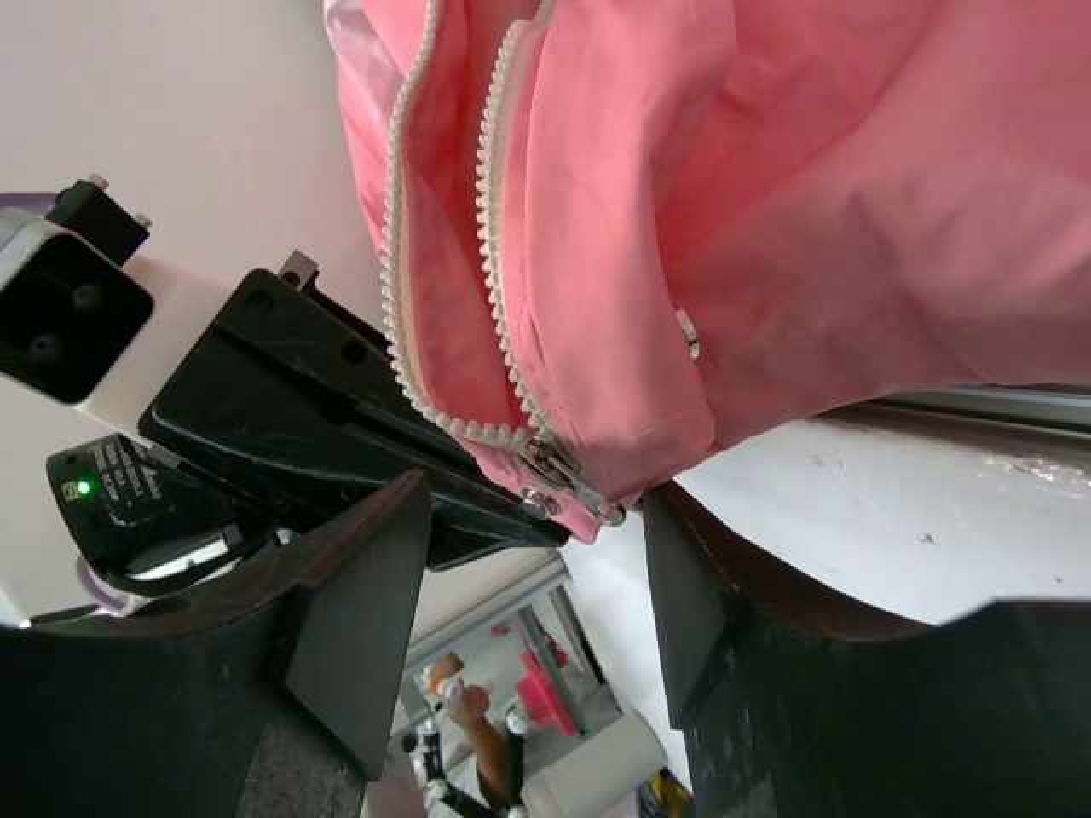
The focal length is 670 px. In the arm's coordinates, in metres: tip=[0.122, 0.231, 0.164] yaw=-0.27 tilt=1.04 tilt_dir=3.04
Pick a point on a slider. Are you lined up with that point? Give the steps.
Slider: pixel (551, 459)
Spot straight below the gripper: (534, 489)
Offset right in the picture ≈ 0.003 m
Offset up in the picture ≈ 0.013 m
Picture right, in the arm's axes = (cos(yaw), sin(yaw)) = (cos(-0.27), sin(-0.27)) = (0.964, -0.267)
Picture up, in the arm's axes = (-sin(yaw), cos(yaw)) = (0.267, 0.964)
Move = offset right × picture right + offset up × picture up = 0.003 × (0.964, -0.267) + 0.013 × (0.267, 0.964) = (0.006, 0.012) m
Target = tip + move = (0.122, 0.231) + (0.006, 0.012) = (0.128, 0.243) m
Distance to move = √(0.006² + 0.012²) = 0.013 m
Lined up (within 0.02 m)? 0.013 < 0.02, so yes
